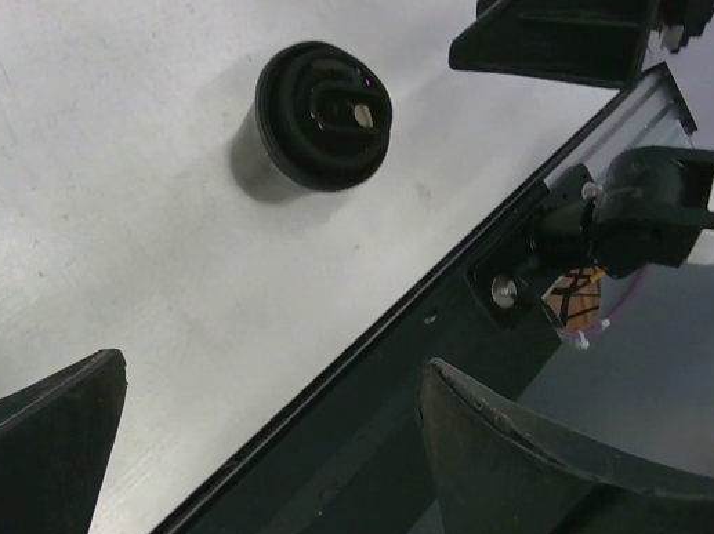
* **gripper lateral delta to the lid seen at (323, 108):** 22 mm right
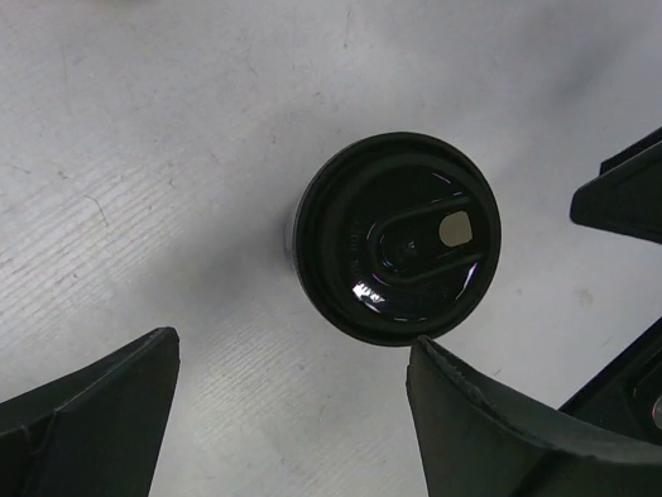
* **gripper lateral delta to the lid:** 40 mm right
